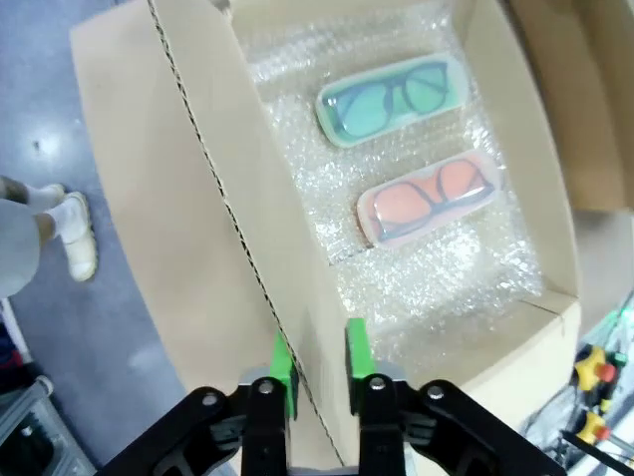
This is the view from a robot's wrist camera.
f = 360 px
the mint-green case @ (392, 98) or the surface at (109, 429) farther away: The surface at (109, 429).
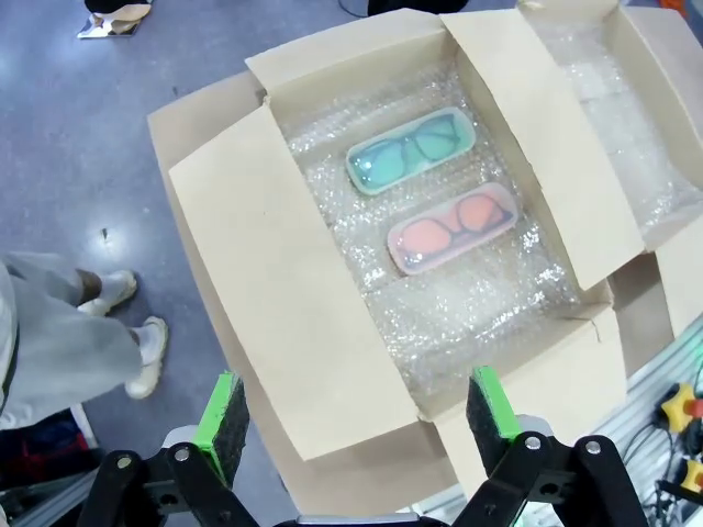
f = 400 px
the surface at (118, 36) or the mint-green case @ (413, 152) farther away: The surface at (118, 36).
